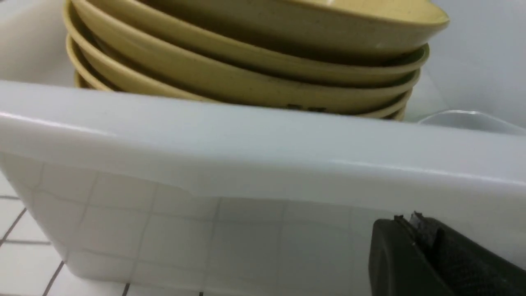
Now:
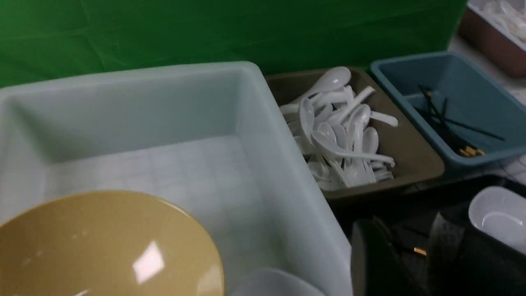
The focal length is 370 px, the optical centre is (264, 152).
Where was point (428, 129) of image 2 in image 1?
out of view
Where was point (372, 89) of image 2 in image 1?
out of view
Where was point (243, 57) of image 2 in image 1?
out of view
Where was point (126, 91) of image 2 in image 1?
out of view
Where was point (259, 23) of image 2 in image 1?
out of view
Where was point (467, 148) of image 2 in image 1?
out of view
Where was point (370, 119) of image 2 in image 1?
out of view
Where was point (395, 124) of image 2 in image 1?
out of view
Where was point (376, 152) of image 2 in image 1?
out of view
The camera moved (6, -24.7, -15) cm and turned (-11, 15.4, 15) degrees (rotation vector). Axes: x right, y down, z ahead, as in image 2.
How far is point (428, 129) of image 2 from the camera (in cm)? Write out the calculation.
Match in image 1: out of view, so can't triangulate
Depth ≈ 61.6 cm
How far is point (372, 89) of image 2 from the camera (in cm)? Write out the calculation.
Match in image 1: out of view, so can't triangulate
Depth ≈ 67.9 cm
